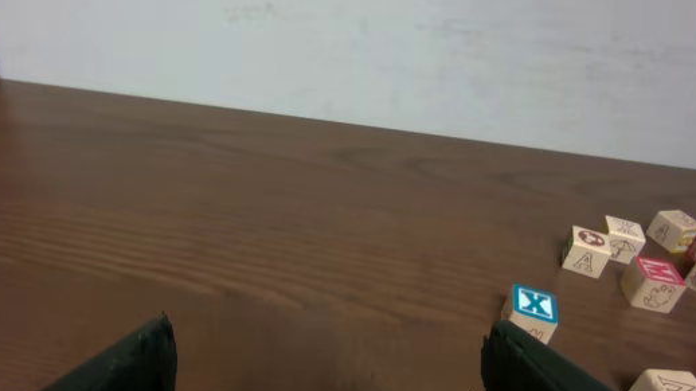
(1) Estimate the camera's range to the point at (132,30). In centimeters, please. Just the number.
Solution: 57.5
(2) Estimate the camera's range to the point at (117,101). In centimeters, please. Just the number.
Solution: 60.1
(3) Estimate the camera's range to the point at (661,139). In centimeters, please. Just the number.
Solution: 59.3
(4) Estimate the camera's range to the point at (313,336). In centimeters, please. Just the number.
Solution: 30.1
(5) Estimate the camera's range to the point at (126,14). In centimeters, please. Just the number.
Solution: 56.4
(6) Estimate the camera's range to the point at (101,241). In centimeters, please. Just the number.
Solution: 35.6
